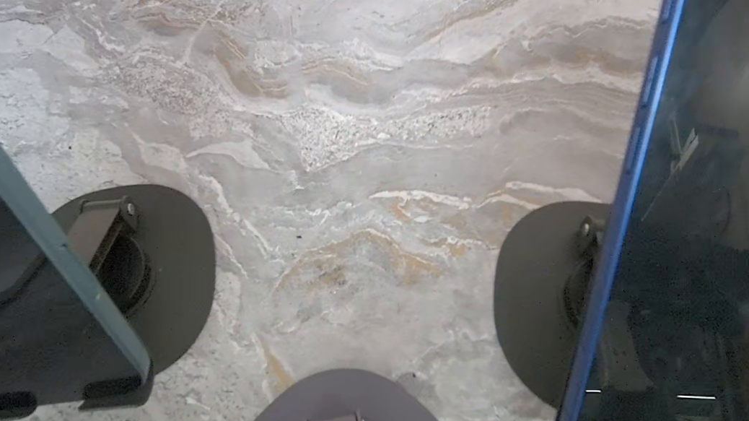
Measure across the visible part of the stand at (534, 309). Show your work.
Real size ~ 7.1 cm
Edges: (518, 377), (561, 202)
Size in pixels = sqrt((561 - 518)**2 + (377 - 202)**2) = 180 px
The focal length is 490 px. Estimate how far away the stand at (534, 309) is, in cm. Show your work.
Depth = focal length * real size / size in pixels = 490 * 7.1 / 180 = 19.3 cm
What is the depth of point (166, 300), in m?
0.19
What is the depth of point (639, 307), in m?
0.12
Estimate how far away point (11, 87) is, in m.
0.24
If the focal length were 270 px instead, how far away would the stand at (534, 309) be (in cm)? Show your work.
Depth = focal length * real size / size in pixels = 270 * 7.1 / 180 = 10.7 cm
